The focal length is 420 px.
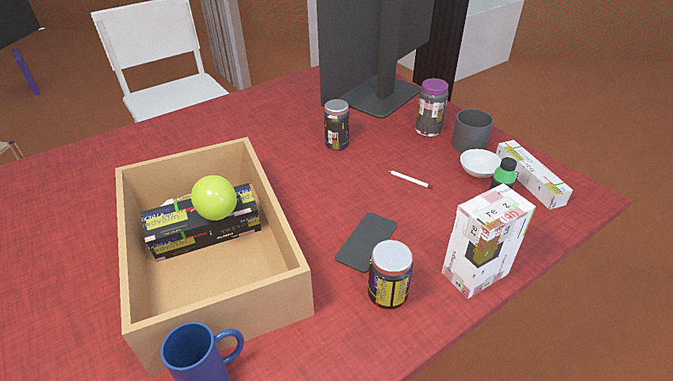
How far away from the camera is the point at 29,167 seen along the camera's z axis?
3.295 feet

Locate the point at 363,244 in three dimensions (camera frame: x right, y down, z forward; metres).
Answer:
(0.051, 0.104, 0.795)

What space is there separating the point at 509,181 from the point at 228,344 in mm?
610

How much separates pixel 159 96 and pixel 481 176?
5.446ft

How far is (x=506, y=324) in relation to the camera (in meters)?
1.586

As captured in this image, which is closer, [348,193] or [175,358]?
[175,358]

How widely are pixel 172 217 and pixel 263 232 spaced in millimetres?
172

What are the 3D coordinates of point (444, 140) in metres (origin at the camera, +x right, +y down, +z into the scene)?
(0.275, -0.129, 1.067)

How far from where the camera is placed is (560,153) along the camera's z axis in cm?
238.8

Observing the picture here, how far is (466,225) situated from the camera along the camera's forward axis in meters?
0.643

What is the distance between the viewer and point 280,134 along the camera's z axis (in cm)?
109.6

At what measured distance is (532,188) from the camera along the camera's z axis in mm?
905

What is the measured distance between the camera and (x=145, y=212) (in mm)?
758

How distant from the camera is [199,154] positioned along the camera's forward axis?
0.844 meters

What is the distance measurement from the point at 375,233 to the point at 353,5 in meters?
0.534

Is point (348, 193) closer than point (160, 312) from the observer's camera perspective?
No

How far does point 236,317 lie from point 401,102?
2.618 feet

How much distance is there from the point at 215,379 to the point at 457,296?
1.339 ft

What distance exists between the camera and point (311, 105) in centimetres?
120.5

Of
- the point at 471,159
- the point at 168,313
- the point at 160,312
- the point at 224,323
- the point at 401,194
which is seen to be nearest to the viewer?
the point at 168,313

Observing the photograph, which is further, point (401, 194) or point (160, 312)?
point (401, 194)

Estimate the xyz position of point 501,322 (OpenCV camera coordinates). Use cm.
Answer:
(63.2, 50.4, 159.1)

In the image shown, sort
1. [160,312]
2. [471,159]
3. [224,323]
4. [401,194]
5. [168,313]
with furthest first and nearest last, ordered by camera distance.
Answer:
[471,159] → [401,194] → [160,312] → [224,323] → [168,313]
